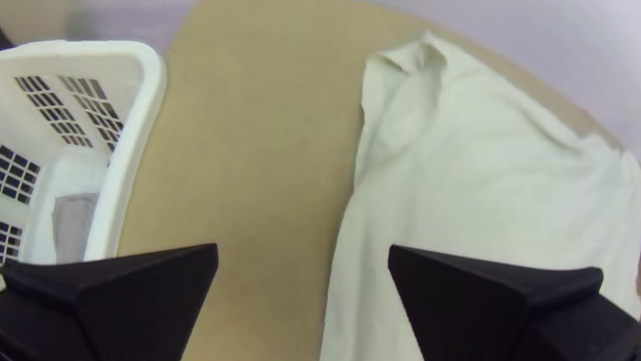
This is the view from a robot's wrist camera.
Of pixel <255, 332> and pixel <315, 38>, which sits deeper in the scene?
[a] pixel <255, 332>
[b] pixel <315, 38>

[b] pixel <315, 38>

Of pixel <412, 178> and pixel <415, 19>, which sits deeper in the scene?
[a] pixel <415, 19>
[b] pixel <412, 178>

[a] pixel <415, 19>

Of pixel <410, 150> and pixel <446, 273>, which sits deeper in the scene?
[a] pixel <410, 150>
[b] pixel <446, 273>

[a] pixel <410, 150>

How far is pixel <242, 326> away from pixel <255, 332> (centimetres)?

1.0 cm

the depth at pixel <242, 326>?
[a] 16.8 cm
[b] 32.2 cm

[a] 16.8 cm

